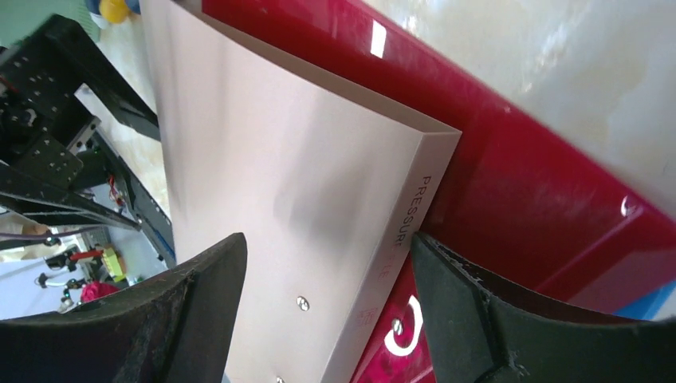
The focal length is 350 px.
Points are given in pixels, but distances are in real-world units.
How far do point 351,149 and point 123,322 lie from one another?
0.290 ft

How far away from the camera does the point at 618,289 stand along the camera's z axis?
0.104 m

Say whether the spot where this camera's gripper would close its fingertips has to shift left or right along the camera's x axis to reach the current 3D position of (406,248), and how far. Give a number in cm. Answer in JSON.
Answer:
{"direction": "right", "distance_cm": 3.3}

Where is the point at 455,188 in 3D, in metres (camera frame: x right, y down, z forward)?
(0.045, -0.002, 0.132)

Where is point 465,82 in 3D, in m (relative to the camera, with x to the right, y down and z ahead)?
(0.044, -0.038, 0.117)

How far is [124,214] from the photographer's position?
0.644 m

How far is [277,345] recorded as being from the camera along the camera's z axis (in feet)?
0.739

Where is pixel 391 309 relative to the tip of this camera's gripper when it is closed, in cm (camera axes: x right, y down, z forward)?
(3.2, 4.0, 3.2)

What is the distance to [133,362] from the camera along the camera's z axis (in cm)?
6.5

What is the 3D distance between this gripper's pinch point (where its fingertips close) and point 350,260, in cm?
1.2

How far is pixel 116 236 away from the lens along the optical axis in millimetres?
860

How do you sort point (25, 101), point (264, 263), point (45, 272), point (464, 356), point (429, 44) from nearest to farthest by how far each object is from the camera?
point (464, 356) → point (429, 44) → point (264, 263) → point (25, 101) → point (45, 272)

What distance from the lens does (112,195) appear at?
2.060ft

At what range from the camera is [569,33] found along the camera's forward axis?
0.306 ft

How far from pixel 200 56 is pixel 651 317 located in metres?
0.218

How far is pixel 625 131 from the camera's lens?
0.300 ft

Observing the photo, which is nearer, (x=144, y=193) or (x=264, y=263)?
(x=264, y=263)

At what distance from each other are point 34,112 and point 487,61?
316mm

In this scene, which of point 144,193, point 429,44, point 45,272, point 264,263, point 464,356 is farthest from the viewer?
point 45,272

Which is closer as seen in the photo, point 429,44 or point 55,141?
point 429,44

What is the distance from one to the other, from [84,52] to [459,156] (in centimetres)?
28.0

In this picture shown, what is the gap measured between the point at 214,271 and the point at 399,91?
0.095 m

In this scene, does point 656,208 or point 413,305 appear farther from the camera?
point 413,305

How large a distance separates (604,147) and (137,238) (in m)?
0.736

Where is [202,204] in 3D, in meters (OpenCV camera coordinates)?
(-0.098, 0.008, 0.248)

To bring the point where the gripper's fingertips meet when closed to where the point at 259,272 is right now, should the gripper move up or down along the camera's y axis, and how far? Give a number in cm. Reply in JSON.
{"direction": "down", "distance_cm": 2.8}

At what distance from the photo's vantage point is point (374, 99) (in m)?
0.129
